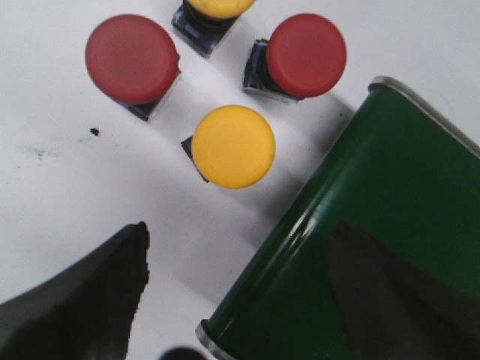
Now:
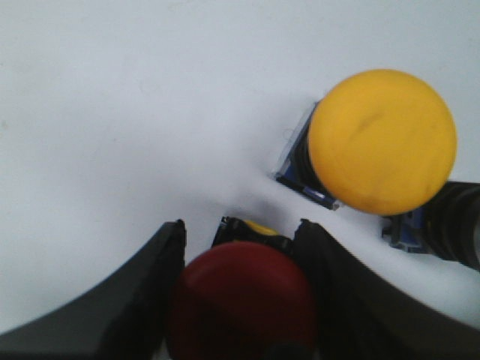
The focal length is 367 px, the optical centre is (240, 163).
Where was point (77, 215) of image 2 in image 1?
[21, 24]
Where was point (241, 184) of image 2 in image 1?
hidden
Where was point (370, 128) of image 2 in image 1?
out of view
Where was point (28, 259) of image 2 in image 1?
out of view
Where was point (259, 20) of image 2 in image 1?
out of view
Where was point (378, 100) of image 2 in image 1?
out of view
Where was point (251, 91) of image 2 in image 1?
out of view
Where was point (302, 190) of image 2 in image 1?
[188, 32]
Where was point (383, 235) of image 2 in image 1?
[243, 87]
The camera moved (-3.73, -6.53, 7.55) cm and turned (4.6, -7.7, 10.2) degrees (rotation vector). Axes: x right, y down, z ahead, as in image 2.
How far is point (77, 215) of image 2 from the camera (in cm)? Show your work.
Same point in image 1: (21, 24)
Lens distortion: small
Without the rotation = (21, 24) rotated by (-4.6, 7.7, -10.2) degrees = (71, 98)
Shift in y = 98 - 215 = -117 px
Pixels from centre = 98 - 163 = -65 px
Depth = (focal length · move down - pixels from centre · move ahead) / shift = (367 · (-6.53) - (-65) · 7.55) / (-117) = (-2396.51 - (-490.75)) / (-117) = -1905.76 / (-117) = 16.3 cm
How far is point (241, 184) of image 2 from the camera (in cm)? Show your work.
Same point in image 1: hidden, so can't triangulate
Estimated depth ≈ 16.9 cm
